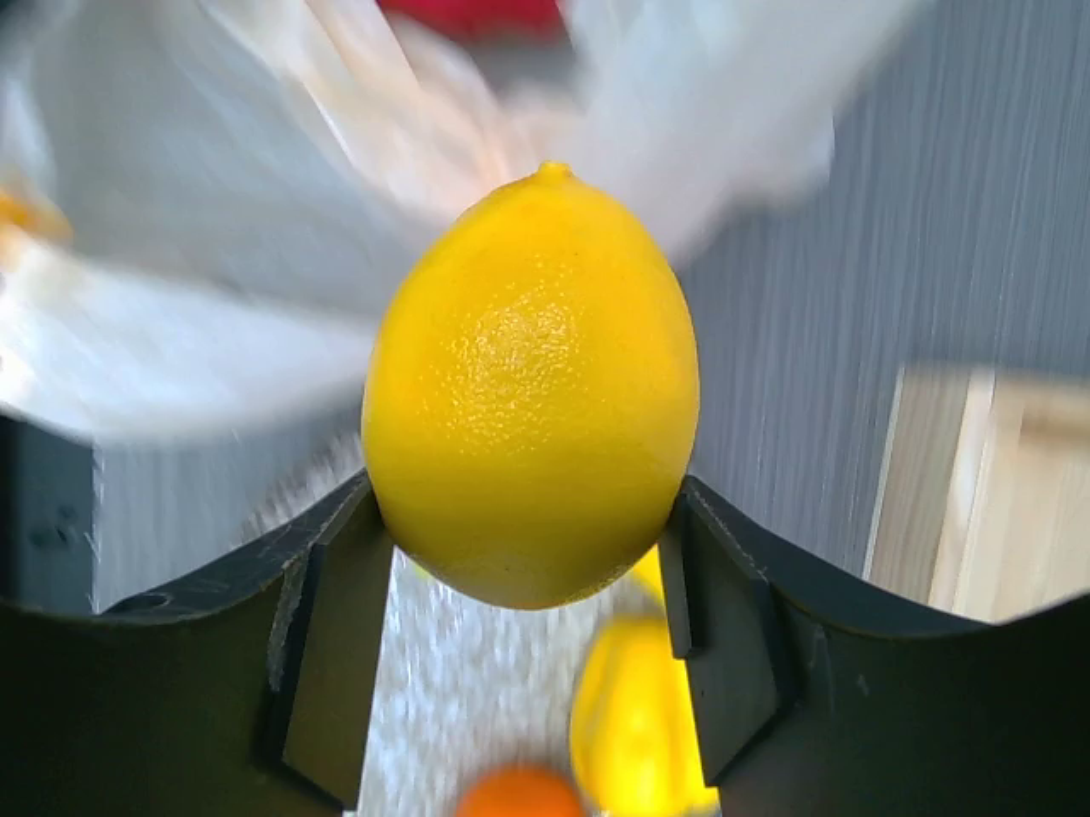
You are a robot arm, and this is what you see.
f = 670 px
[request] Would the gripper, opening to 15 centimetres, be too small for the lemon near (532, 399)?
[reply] no
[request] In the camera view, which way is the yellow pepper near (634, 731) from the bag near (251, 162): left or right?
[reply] right
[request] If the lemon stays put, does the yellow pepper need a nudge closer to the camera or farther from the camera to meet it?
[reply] closer
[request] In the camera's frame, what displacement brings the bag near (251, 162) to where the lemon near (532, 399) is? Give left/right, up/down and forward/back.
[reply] right by 13.0 centimetres, then down by 10.8 centimetres, then back by 18.8 centimetres
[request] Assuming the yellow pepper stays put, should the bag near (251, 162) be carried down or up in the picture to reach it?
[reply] down
